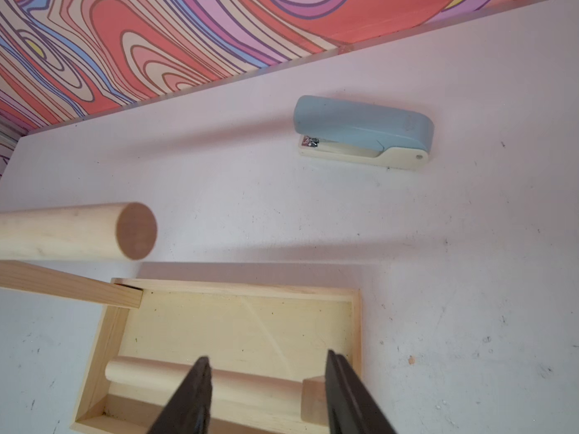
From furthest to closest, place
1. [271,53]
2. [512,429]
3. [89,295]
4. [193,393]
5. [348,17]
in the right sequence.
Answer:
[271,53] → [348,17] → [89,295] → [512,429] → [193,393]

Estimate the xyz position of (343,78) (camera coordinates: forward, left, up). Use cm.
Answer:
(39.7, -7.5, 18.4)

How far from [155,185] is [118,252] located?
388mm

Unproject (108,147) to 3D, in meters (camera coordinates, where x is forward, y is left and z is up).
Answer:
(0.500, 0.342, 0.121)

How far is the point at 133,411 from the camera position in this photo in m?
0.31

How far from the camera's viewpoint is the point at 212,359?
306 millimetres

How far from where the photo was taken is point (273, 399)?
0.14 meters

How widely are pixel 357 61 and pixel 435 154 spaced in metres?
0.18

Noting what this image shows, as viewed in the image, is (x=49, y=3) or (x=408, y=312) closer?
(x=408, y=312)

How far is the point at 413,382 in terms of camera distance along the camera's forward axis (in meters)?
0.25

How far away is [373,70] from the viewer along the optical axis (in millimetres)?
387

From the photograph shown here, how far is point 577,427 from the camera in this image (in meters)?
0.22

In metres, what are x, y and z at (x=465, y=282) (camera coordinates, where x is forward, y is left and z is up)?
(0.269, -0.162, -0.056)

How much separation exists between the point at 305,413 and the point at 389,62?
39.8 cm

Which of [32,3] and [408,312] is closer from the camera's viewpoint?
[408,312]

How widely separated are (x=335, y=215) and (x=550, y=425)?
0.23 meters

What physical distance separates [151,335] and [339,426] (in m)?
0.33

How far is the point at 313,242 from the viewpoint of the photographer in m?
0.32

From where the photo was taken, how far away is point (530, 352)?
240 mm

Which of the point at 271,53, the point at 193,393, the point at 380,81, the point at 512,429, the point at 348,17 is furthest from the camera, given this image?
the point at 271,53

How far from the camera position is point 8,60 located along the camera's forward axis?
1.572 feet

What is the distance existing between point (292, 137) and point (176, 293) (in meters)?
0.25

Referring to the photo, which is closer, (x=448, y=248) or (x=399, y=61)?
(x=448, y=248)
